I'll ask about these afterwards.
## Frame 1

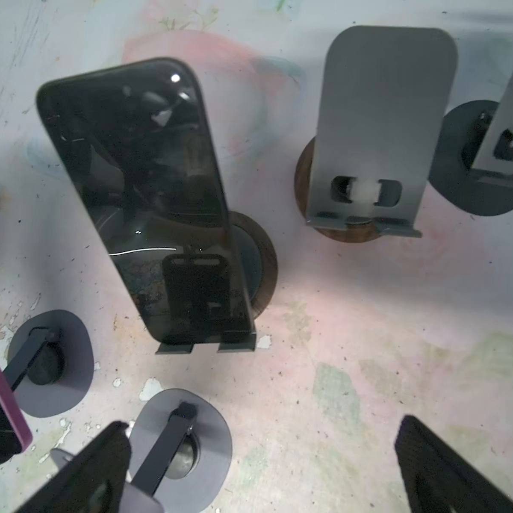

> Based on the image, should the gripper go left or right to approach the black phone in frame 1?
Left.
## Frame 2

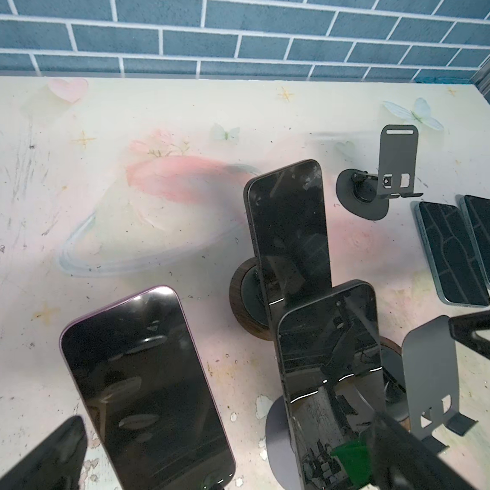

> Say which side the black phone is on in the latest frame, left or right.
Left.
